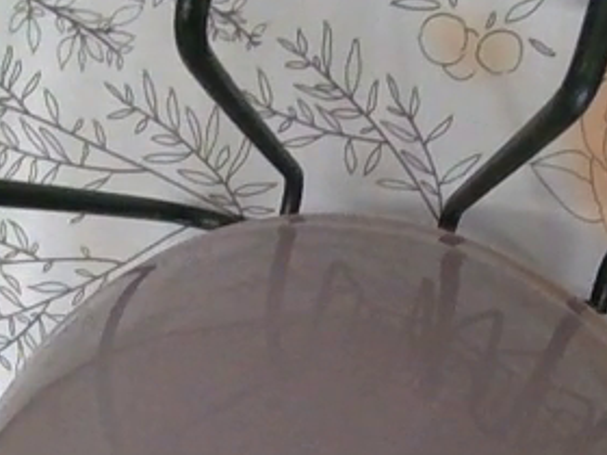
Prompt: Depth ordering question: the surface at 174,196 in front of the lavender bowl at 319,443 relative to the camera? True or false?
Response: false

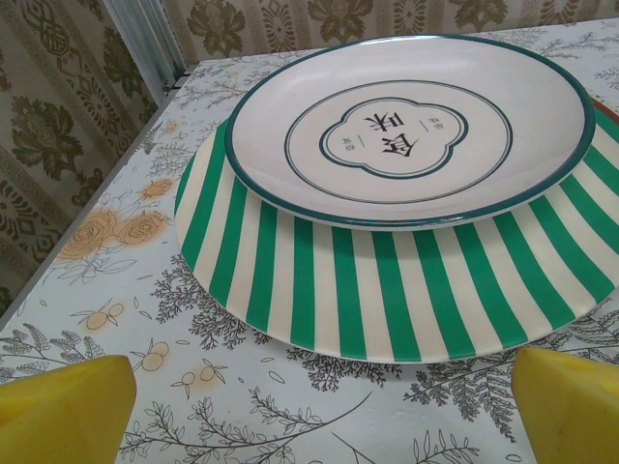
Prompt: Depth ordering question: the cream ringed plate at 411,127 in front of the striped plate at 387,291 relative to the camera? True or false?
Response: false

